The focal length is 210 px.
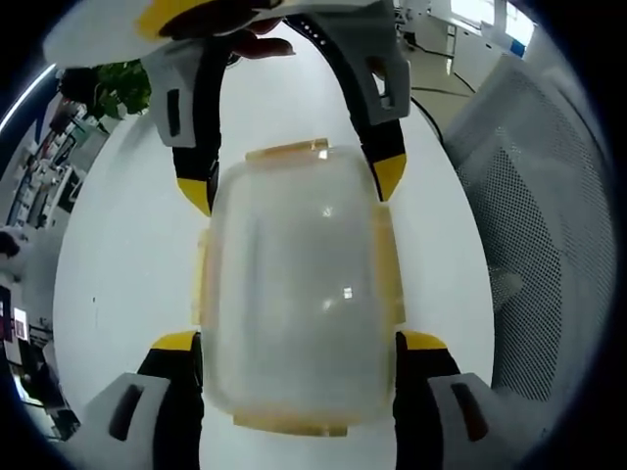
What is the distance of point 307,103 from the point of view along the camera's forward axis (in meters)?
0.275

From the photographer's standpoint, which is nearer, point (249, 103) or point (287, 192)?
point (287, 192)

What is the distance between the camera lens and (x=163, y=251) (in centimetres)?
22.6

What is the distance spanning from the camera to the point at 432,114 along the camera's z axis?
1361 millimetres

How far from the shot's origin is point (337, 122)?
0.243m

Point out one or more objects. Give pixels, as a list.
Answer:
- yellow latches (201,279)
- leafy plant (118,88)
- clear container (294,294)

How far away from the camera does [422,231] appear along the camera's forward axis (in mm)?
171

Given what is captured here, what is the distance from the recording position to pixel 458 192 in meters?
0.176

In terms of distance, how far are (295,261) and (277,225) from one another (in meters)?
0.030

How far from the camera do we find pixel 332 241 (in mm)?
139

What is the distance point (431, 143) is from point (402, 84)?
0.621ft

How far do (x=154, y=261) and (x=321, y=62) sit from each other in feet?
1.641

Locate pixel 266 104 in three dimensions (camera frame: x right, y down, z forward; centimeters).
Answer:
(-7.2, -22.7, 29.7)

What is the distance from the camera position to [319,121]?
0.250m

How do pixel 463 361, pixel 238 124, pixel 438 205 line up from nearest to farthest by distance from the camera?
pixel 463 361
pixel 438 205
pixel 238 124

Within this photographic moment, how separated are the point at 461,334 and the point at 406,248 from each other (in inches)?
3.82

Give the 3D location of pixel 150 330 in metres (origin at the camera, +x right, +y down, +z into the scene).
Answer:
(-0.204, 0.119, 0.189)

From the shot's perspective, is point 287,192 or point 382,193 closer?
point 382,193
